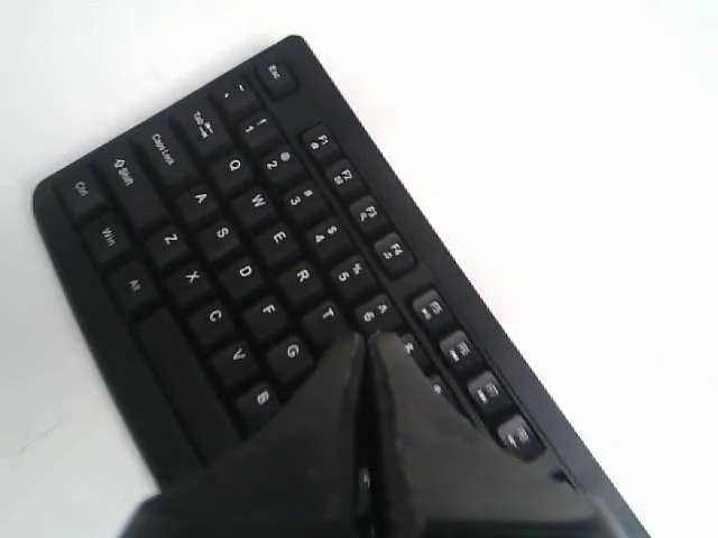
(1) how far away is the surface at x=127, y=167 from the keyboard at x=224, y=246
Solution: approximately 5.4 centimeters
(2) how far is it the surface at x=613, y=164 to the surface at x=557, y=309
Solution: approximately 7.2 centimeters
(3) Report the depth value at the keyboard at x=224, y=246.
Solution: approximately 22.2 centimeters
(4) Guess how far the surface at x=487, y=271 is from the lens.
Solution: approximately 23.7 centimeters
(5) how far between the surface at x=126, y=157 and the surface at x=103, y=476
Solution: approximately 12.9 centimeters
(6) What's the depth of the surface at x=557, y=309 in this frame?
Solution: approximately 23.4 centimeters
